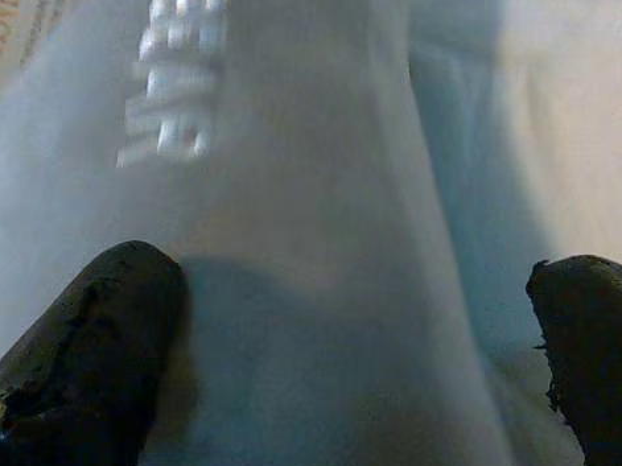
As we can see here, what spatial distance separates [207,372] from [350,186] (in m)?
0.054

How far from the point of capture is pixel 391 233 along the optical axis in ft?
0.398

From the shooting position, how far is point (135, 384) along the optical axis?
74 mm

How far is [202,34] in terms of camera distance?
14.1 centimetres

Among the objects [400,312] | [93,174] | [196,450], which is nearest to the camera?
[196,450]

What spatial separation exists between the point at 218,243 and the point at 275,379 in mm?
31

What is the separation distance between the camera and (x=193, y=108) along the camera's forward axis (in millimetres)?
127

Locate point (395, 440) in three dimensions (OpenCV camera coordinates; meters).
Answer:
(0.015, 0.036, 0.095)

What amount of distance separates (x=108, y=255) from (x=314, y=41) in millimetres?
88

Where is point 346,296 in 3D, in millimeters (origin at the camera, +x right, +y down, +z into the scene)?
(7, 12, 105)

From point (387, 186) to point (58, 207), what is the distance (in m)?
0.080

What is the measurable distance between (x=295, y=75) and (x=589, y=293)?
8.5cm

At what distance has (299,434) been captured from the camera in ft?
0.302

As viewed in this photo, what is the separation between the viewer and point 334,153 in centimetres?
12.6

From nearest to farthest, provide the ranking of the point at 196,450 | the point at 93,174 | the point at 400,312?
1. the point at 196,450
2. the point at 400,312
3. the point at 93,174

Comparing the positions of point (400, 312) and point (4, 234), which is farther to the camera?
point (4, 234)

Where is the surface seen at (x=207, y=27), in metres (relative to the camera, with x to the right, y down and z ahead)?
(-0.028, -0.055, 0.143)

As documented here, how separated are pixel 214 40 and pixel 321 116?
0.122 ft

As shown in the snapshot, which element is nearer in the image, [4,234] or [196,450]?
[196,450]

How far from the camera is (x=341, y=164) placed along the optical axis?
0.413 feet

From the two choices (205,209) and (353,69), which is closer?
(205,209)

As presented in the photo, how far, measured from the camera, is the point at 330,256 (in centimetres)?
11.0

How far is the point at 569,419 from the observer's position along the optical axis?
0.279ft
